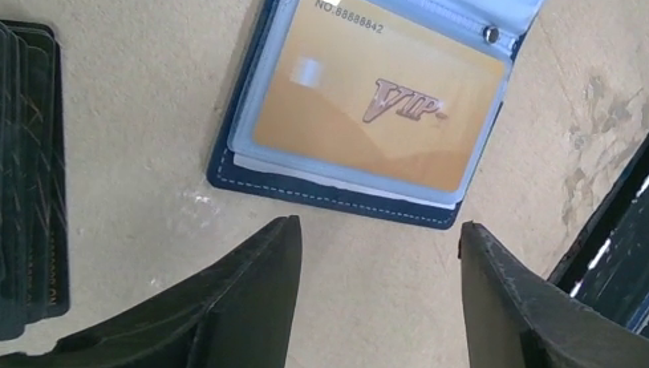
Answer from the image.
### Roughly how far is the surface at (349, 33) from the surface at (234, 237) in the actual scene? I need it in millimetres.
79 millimetres

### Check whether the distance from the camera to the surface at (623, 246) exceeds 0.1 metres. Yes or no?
yes

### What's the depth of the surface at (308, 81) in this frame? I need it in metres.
0.181 metres

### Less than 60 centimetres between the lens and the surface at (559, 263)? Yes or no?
yes

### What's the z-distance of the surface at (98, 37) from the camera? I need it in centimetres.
16.6 centimetres

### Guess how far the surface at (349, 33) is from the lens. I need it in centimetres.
18.0 centimetres

